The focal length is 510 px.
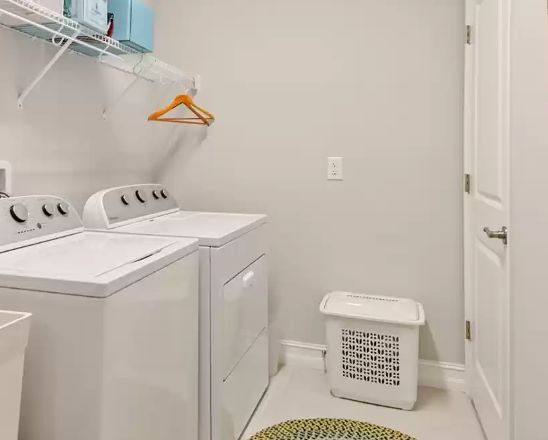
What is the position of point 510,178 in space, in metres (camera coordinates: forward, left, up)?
(1.82, -0.77, 0.15)

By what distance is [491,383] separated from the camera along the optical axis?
220 centimetres

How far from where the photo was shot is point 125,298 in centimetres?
121

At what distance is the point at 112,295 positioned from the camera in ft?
3.77

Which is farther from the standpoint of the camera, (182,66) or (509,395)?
(182,66)

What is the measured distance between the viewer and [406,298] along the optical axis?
2.72m

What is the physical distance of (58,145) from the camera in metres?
2.00

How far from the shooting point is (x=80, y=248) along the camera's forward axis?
1548mm

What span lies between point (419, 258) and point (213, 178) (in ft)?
3.74

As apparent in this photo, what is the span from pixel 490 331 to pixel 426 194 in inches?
28.9

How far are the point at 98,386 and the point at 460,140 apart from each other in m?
2.09

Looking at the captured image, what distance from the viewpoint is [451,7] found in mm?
2545

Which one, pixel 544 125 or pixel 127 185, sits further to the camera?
pixel 127 185

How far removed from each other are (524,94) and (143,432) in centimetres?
146

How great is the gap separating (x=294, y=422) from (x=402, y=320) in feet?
2.12

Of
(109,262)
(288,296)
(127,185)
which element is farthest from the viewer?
(288,296)

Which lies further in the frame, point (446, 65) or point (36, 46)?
point (446, 65)

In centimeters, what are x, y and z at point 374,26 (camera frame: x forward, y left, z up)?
(263, -51, 100)

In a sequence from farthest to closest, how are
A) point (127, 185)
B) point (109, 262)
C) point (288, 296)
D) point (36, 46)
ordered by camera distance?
1. point (288, 296)
2. point (127, 185)
3. point (36, 46)
4. point (109, 262)

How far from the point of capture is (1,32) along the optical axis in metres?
1.63

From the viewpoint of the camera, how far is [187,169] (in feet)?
9.45

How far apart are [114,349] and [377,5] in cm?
219

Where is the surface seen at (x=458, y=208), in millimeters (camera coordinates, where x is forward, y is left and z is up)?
(2635, -869, 71)
